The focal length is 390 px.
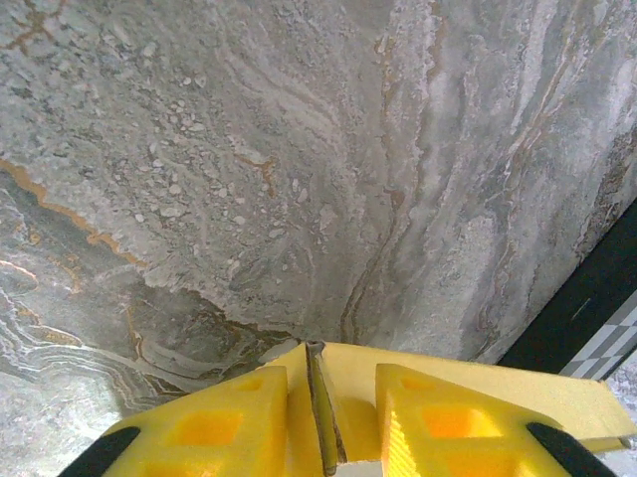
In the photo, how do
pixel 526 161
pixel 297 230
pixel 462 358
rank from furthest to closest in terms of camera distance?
1. pixel 462 358
2. pixel 526 161
3. pixel 297 230

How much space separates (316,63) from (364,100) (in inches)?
0.91

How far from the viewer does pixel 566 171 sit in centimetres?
22.2

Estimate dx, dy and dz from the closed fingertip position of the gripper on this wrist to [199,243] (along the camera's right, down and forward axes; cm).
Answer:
(-4.3, -3.3, 3.8)

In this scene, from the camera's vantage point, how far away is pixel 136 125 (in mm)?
101

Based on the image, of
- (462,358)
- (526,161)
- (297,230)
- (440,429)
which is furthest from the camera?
(462,358)

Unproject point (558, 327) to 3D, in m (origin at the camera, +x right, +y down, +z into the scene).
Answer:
(0.194, 0.073, 0.319)

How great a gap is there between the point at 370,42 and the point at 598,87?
141 mm

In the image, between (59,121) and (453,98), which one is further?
(453,98)

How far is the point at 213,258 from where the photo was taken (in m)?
0.14

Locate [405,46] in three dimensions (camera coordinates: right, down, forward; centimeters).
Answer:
(2.7, -6.3, 12.6)

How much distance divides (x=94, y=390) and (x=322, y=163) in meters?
0.12

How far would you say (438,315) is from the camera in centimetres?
24.4

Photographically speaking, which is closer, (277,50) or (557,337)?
(277,50)

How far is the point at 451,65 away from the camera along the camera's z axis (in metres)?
0.14

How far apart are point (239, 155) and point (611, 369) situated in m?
0.48

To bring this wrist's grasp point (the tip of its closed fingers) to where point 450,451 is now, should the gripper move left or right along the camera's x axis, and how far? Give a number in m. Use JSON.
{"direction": "right", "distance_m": 0.017}

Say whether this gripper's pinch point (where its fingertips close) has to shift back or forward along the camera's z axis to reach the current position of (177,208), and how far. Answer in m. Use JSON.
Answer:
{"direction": "forward", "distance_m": 0.027}

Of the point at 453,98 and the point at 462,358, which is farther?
the point at 462,358

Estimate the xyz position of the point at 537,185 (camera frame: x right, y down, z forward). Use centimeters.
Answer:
(11.9, -3.0, 21.5)

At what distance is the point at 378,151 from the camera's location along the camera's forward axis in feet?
0.48

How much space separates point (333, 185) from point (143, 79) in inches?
2.80

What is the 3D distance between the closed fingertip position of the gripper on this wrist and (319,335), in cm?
10.2

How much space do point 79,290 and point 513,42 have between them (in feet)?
0.58

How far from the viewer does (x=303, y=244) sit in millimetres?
154

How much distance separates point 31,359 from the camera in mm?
124

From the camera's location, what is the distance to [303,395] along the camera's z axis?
9.2 cm
